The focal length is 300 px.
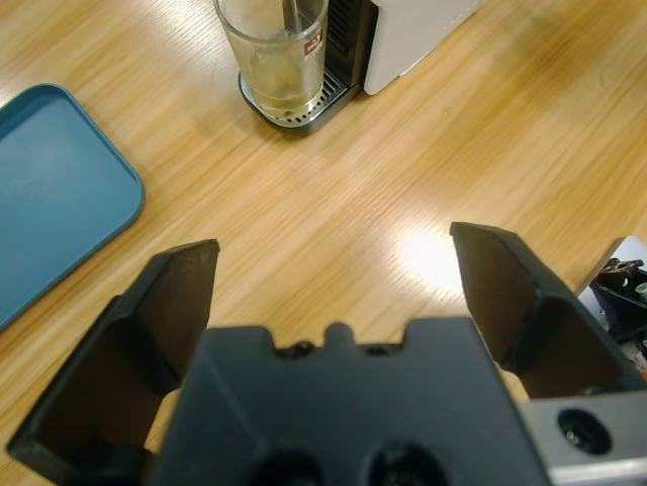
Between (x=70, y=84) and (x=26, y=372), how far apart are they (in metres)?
0.269

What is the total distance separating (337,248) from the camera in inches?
10.92

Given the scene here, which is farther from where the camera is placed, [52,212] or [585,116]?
[585,116]

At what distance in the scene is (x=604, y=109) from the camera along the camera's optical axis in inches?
12.28

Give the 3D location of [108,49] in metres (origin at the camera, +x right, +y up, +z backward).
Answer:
(-0.220, 0.212, -0.291)

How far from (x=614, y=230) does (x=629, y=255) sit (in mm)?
28

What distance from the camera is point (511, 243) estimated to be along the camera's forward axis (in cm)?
8.9

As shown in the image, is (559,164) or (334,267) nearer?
(334,267)

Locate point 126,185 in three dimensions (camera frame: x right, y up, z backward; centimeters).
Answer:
(-18.5, 7.0, -27.2)

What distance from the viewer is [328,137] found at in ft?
0.957

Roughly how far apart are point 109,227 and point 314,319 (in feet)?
0.657

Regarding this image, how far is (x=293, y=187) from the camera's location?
0.283m

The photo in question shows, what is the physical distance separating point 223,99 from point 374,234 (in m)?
0.195

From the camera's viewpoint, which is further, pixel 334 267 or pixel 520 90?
pixel 520 90

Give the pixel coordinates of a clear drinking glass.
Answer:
[278,56]

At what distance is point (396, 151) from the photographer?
0.293 meters

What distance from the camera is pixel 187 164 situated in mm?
281

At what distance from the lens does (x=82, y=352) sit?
0.204 feet
